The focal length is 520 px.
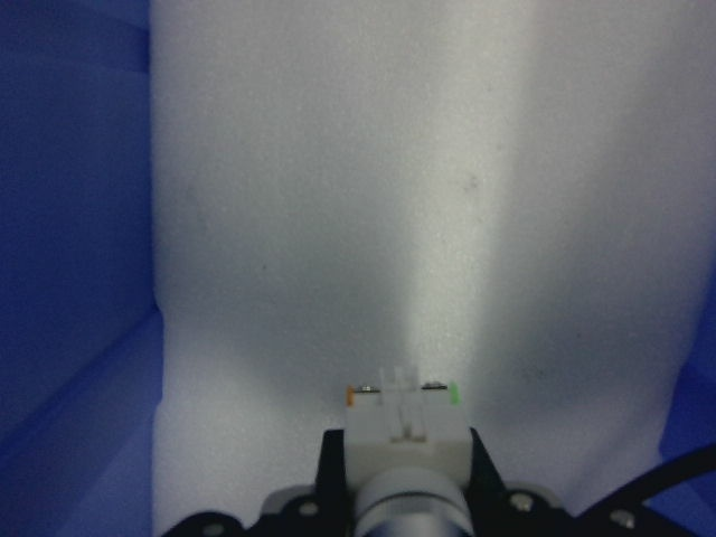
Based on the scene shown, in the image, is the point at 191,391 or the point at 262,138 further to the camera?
the point at 191,391

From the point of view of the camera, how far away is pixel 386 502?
11.5cm

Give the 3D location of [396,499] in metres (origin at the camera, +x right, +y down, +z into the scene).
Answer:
(0.008, 0.052, 0.115)

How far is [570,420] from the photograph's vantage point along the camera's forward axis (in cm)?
19.5

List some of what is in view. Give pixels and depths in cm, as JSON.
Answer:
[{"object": "button", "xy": [405, 430], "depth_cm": 13.1}]

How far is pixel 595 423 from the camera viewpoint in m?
0.20

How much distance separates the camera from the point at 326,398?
0.640ft

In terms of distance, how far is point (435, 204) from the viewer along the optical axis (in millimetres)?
173

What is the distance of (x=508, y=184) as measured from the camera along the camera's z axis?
17.1cm

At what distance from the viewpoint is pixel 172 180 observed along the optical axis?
0.17 m

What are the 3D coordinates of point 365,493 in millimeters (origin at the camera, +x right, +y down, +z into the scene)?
(1, 54, 123)

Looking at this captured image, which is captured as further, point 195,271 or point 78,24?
point 195,271

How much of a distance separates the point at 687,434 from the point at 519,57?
143 mm

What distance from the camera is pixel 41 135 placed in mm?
113

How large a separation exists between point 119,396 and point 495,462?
139 mm

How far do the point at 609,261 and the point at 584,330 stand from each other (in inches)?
1.04

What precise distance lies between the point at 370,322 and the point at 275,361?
1.51 inches

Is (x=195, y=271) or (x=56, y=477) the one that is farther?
(x=195, y=271)
